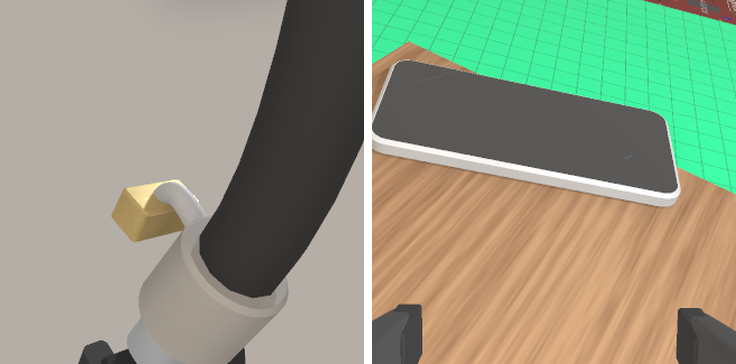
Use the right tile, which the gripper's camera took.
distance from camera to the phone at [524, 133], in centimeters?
About 31 cm from the camera.
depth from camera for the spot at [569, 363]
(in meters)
Close to 0.23 m.
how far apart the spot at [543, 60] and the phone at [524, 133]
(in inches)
Looks like 3 in.
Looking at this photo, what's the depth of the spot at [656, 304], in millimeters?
Approximately 263 mm.
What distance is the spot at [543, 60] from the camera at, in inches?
It's roughly 15 in from the lens.
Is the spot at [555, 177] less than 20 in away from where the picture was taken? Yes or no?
yes
